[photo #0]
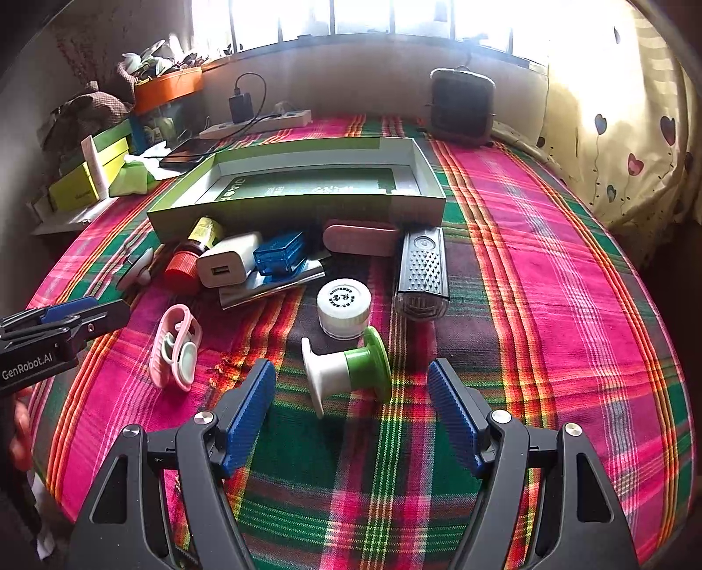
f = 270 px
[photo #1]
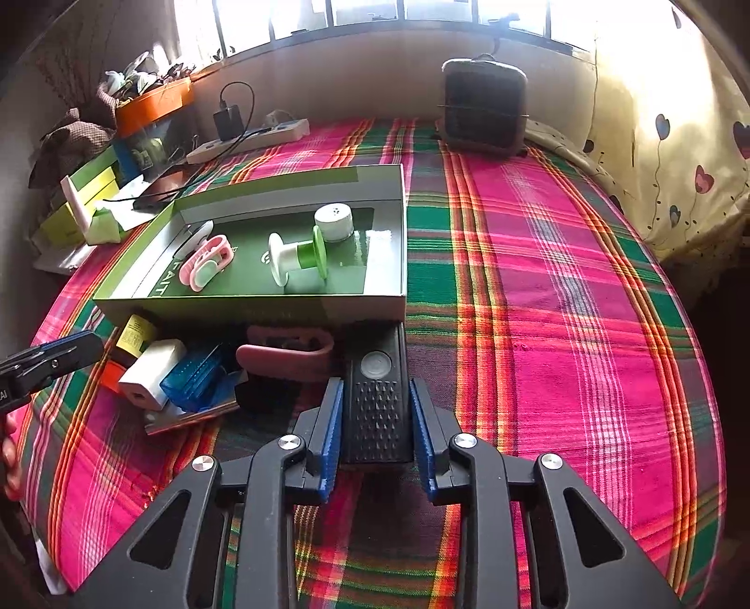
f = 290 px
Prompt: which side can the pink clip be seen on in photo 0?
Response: Left.

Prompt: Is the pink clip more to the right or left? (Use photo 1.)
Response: Left.

